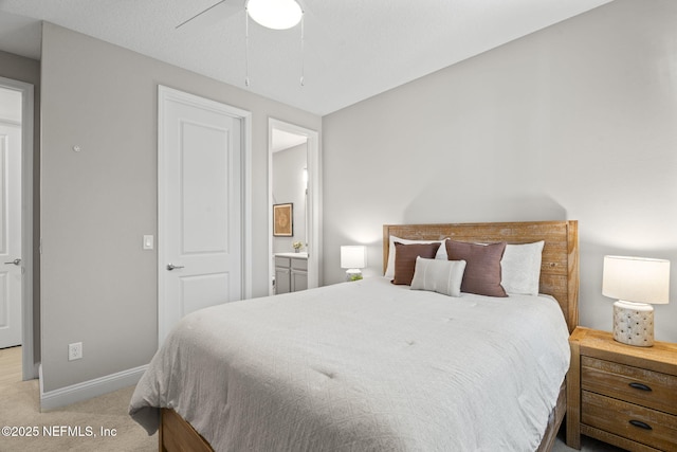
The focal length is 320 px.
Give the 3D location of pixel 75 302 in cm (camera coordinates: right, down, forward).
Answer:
(-189, 55, 233)

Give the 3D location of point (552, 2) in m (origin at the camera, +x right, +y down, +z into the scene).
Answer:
(1.40, -1.46, 2.12)

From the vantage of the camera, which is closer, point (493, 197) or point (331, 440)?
point (331, 440)

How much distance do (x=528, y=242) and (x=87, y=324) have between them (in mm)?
3292

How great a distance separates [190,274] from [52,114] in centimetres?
156

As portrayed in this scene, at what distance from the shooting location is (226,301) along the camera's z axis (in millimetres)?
3221

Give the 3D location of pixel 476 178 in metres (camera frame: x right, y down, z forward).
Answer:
(1.18, -0.41, 2.77)

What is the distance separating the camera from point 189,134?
299 cm

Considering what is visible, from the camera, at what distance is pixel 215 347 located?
1.33 metres

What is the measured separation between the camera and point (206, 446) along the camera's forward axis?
1285mm

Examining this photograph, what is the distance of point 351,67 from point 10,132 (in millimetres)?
3765

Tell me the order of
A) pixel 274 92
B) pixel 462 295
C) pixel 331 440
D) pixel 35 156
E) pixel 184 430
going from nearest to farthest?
1. pixel 331 440
2. pixel 184 430
3. pixel 462 295
4. pixel 35 156
5. pixel 274 92

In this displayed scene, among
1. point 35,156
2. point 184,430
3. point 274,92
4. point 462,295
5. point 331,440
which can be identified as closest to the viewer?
point 331,440

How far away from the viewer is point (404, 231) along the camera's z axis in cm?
316

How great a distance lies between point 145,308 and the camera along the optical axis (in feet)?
8.75

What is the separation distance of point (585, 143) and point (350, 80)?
203 cm

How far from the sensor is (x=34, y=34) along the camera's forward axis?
2.34 m

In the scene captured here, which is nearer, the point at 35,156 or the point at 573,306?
the point at 573,306

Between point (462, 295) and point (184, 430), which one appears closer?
point (184, 430)

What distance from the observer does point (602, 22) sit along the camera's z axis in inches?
85.0

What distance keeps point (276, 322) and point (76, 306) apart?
179 centimetres

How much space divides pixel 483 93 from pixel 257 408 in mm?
2818

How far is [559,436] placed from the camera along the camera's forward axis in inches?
76.2
